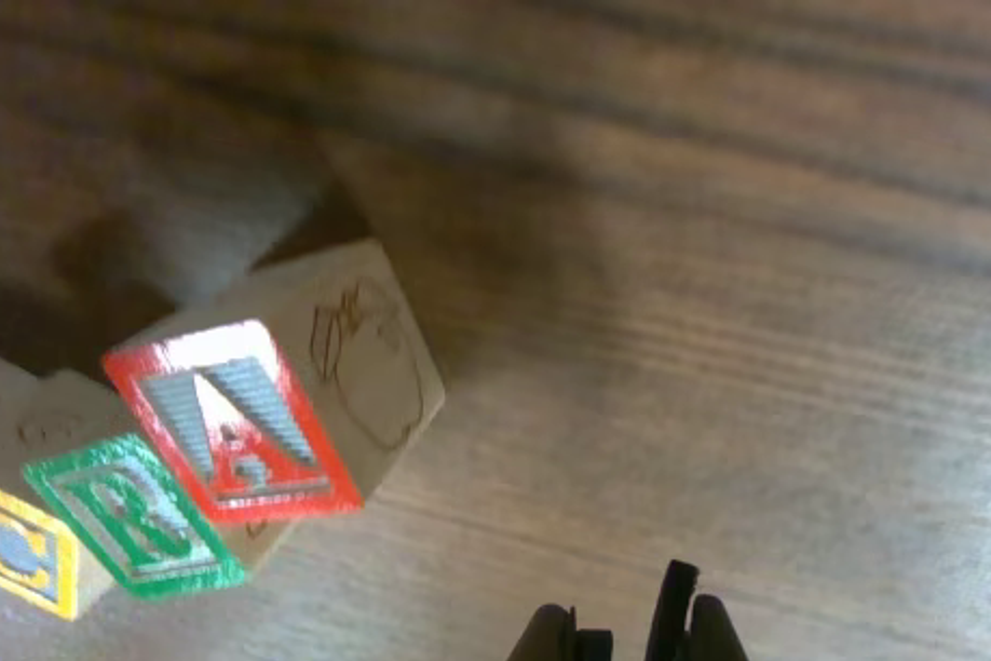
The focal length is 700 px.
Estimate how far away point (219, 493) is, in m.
0.103
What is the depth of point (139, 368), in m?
0.095
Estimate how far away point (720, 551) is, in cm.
12.7
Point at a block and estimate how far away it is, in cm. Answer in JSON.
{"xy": [279, 387], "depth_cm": 9.2}
